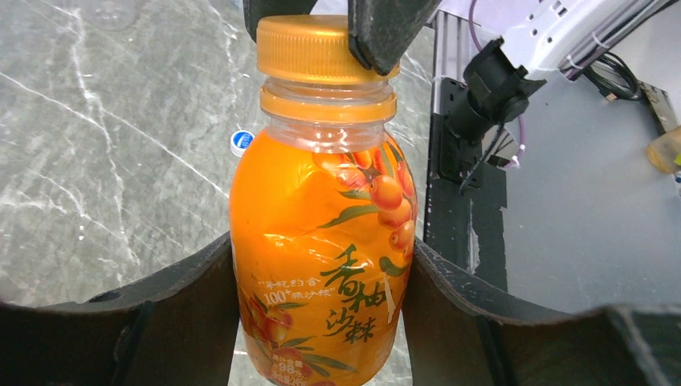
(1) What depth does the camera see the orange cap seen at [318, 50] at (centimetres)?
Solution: 7.9 centimeters
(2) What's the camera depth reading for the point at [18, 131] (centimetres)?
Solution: 36.4 centimeters
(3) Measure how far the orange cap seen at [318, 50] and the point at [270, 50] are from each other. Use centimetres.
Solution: 1.3 centimeters
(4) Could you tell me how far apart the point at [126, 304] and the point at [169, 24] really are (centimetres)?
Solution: 52.5 centimeters
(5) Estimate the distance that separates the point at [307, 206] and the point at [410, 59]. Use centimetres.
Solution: 57.0 centimeters
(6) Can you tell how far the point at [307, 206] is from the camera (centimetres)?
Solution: 9.0 centimeters
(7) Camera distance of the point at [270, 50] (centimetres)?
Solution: 8.4 centimeters
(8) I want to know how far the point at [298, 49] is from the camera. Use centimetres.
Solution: 8.0 centimeters
